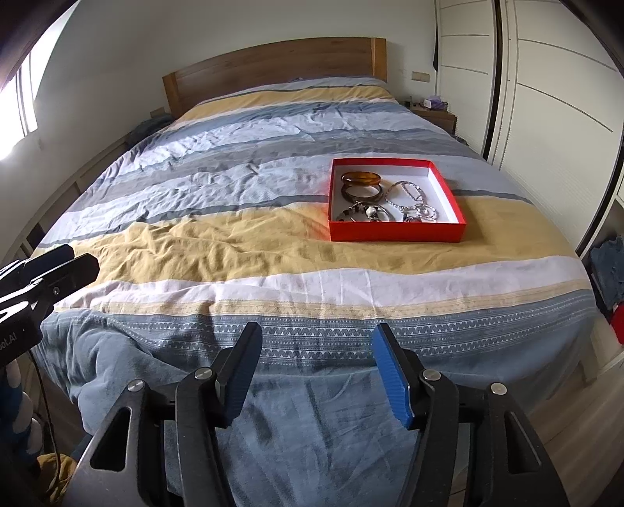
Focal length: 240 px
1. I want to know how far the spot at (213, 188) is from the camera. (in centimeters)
49.1 centimeters
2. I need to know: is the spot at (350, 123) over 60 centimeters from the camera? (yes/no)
yes
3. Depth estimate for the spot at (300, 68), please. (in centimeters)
139.1 centimeters
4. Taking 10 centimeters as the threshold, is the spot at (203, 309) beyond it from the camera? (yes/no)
yes
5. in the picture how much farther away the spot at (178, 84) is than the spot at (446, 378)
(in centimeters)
127.8 centimeters
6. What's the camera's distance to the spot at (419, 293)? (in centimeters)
25.9 centimeters
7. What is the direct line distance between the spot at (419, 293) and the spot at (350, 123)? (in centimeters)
76.3 centimeters
